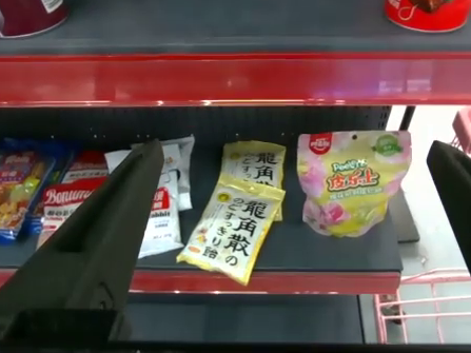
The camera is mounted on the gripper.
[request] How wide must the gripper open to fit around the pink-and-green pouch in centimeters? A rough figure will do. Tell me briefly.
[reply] It measures about 16cm.
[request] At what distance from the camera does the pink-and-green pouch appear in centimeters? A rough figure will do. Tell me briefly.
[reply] It's 54cm away.
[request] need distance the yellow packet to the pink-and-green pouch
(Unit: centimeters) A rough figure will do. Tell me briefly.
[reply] They're about 23cm apart.
